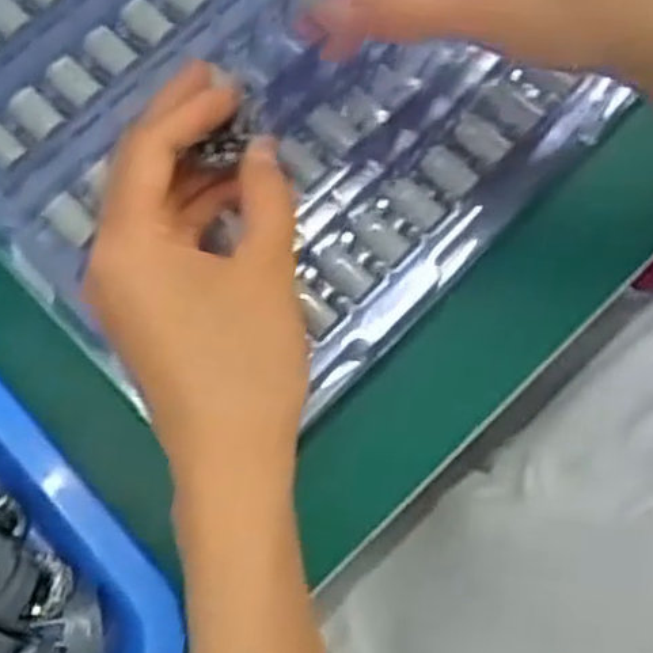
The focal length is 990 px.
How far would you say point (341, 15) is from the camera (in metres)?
0.337

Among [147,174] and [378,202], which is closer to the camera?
[147,174]

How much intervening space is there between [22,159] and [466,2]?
0.172 m

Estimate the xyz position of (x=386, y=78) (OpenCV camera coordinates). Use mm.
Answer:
(24, -101, 400)

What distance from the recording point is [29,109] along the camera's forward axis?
0.373 metres

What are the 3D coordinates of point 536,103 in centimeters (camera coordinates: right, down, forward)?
(8.2, -8.9, 40.2)

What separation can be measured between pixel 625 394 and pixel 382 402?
171 mm

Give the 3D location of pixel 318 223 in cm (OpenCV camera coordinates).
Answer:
(-0.4, -4.0, 37.9)

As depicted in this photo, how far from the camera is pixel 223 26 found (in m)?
0.393

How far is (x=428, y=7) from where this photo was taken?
328mm

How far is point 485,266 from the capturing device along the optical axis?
417 millimetres

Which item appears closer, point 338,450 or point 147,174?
point 147,174

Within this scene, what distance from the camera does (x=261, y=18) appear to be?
1.339 ft

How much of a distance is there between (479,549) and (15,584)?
18.2 cm

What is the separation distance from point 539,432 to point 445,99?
0.183 meters

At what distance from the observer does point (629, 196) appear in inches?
17.39

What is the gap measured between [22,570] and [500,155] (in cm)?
23.7

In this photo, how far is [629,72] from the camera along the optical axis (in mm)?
349

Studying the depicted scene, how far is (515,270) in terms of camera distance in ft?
1.402

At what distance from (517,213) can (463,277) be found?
34 mm
